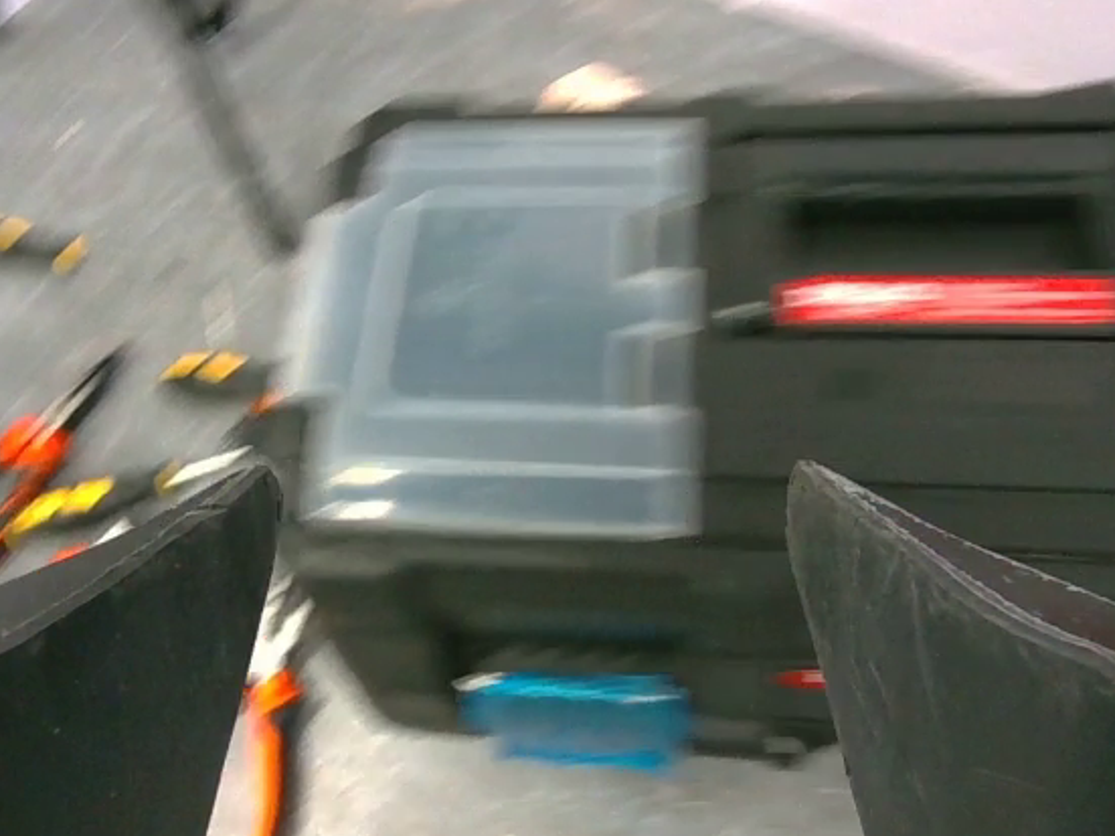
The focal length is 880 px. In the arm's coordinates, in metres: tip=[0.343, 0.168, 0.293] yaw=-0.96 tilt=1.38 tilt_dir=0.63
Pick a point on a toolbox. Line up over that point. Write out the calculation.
Toolbox: pixel (545, 420)
Going straight down, the gripper lands at: (582, 627)
Gap right in the picture: about -0.008 m
Gap up in the picture: about 0.052 m
Picture right, in the arm's axes = (cos(yaw), sin(yaw)) = (cos(-0.96), sin(-0.96)) = (0.574, -0.819)
Picture up, in the arm's axes = (-sin(yaw), cos(yaw)) = (0.819, 0.574)
Move = gap right * picture right + gap up * picture up = -0.008 * (0.574, -0.819) + 0.052 * (0.819, 0.574) = (0.038, 0.036) m
Target = tip + move = (0.343, 0.168) + (0.038, 0.036) = (0.381, 0.204) m
Distance to move = sqrt(0.038^2 + 0.036^2) = 0.052 m
Lined up already (within 0.02 m)? 0.052 >= 0.02, so no
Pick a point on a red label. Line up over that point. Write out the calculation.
Red label: pixel (824, 300)
Going straight down, the gripper lands at: (582, 627)
Gap right in the picture: about 0.074 m
Gap up in the picture: about 0.085 m
Picture right, in the arm's axes = (cos(yaw), sin(yaw)) = (cos(-0.96), sin(-0.96)) = (0.574, -0.819)
Picture up, in the arm's axes = (-sin(yaw), cos(yaw)) = (0.819, 0.574)
Move = gap right * picture right + gap up * picture up = 0.074 * (0.574, -0.819) + 0.085 * (0.819, 0.574) = (0.112, -0.012) m
Target = tip + move = (0.343, 0.168) + (0.112, -0.012) = (0.455, 0.156) m
Distance to move = sqrt(0.112^2 + (-0.012)^2) = 0.113 m
Lined up already (within 0.02 m)? 0.113 >= 0.02, so no
